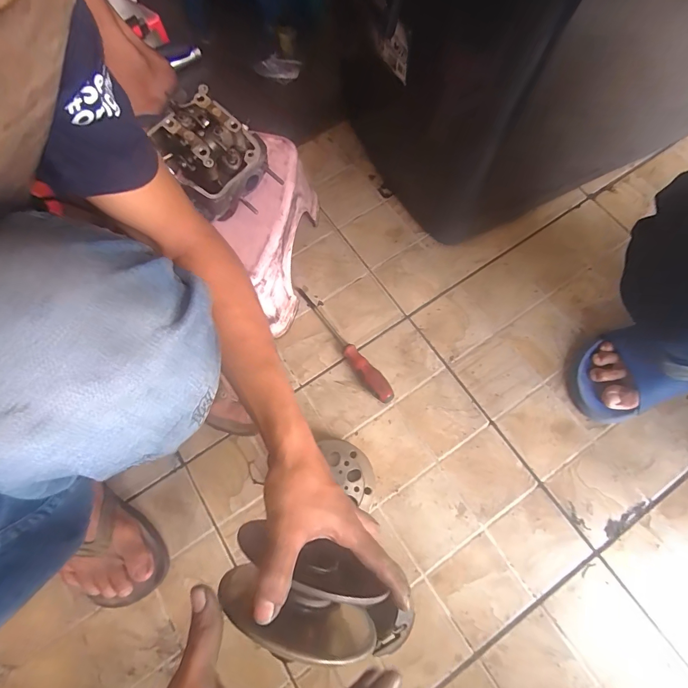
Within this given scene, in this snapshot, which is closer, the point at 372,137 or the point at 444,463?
the point at 444,463

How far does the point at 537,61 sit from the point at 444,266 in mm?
291

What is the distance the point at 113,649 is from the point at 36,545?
0.242 metres

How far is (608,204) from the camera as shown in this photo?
2.129 ft

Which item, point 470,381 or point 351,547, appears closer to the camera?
point 351,547

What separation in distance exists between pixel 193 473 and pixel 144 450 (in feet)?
1.296

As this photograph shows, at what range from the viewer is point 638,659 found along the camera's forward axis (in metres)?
0.446

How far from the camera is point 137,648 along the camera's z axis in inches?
18.37

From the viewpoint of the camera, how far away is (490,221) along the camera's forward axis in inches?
27.75

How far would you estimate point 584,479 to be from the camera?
510mm

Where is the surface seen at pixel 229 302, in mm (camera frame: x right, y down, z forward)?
(-106, -38, 341)

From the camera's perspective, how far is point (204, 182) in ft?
1.468

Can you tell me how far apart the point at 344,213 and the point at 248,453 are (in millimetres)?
433

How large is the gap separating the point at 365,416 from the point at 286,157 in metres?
0.389

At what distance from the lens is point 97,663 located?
0.466 metres

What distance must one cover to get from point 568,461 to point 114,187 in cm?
60.6

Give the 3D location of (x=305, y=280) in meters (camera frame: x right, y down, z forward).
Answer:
(-0.066, -0.107, 0.623)

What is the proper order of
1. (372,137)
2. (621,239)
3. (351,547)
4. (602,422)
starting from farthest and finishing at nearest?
(372,137) > (621,239) > (602,422) > (351,547)

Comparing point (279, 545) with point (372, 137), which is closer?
point (279, 545)

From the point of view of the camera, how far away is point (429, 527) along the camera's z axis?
498mm

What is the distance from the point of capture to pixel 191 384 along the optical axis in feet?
0.623

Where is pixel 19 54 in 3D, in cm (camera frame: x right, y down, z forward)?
(-11.4, -10.1, 12.9)

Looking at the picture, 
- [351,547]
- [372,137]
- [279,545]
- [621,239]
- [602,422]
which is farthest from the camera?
[372,137]
